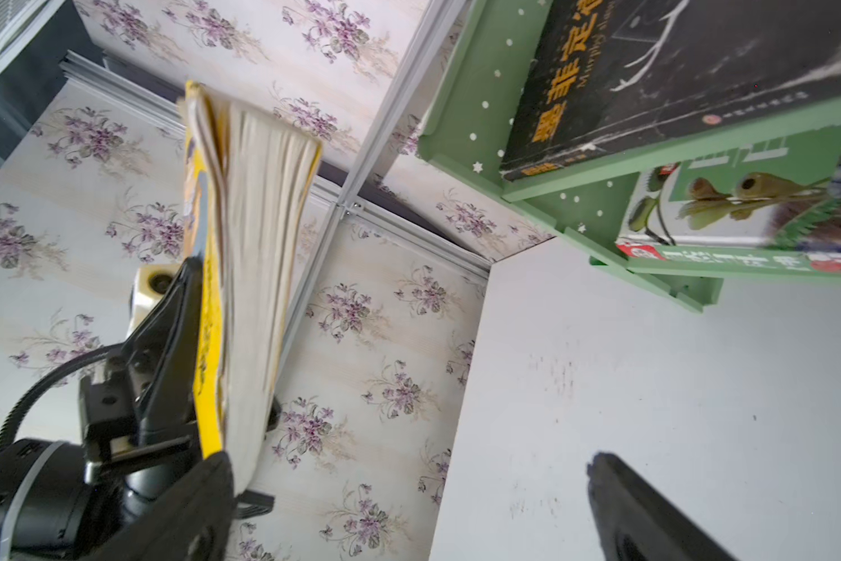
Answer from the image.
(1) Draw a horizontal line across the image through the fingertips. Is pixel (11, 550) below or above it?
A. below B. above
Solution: A
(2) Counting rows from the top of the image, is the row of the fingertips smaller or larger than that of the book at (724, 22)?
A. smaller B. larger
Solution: B
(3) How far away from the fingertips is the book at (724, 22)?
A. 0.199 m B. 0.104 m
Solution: A
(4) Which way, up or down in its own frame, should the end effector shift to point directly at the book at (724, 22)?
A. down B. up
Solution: B
